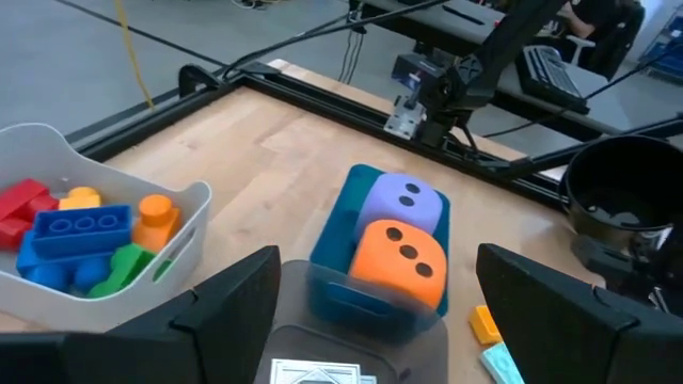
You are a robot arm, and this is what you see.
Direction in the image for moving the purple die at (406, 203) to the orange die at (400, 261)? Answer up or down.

down

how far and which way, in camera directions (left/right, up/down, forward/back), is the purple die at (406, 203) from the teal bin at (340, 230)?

right: 6.8 cm, up: 2.8 cm, forward: 0.6 cm

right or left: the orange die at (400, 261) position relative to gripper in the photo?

right

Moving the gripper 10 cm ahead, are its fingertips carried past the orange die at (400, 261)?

no

